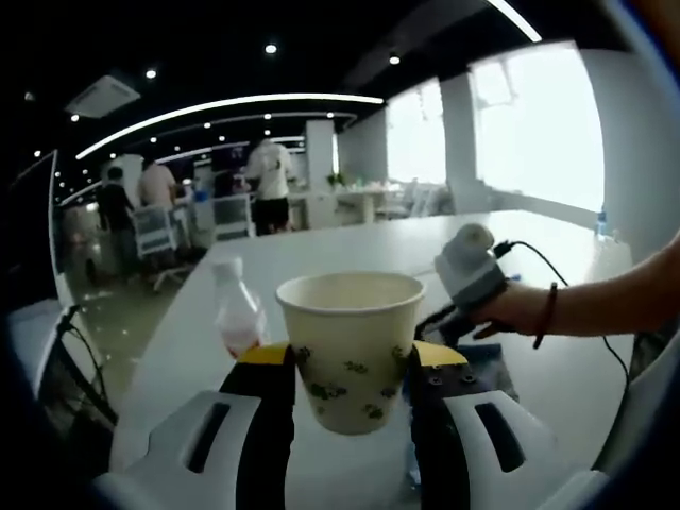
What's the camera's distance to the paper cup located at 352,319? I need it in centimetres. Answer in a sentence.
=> The estimated depth of the paper cup located at 352,319 from the camera is 7 centimetres.
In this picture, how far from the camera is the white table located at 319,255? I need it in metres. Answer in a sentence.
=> Looking through the camera, the white table located at 319,255 is about 0.72 metres away.
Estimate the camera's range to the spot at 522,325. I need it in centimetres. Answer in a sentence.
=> The spot at 522,325 is at a depth of 18 centimetres.
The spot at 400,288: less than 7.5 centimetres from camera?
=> no
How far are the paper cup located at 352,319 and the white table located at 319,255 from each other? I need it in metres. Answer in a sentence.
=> The straight-line distance between the paper cup located at 352,319 and the white table located at 319,255 is 0.65 metres.
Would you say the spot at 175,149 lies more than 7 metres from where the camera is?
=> no
